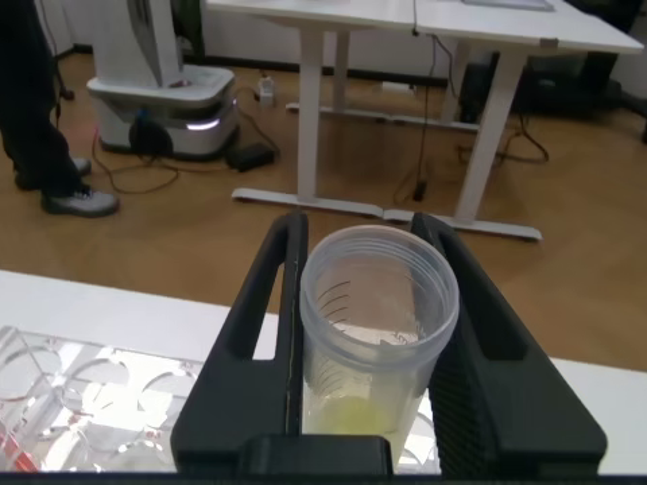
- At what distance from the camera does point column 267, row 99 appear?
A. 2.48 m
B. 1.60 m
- A
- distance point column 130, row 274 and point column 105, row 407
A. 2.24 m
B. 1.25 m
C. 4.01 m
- B
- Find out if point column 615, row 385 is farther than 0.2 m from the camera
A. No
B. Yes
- B
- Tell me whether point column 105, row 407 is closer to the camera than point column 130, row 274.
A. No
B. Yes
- B
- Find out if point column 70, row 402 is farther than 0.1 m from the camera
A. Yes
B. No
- A
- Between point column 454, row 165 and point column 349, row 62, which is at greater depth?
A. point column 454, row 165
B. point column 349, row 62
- B
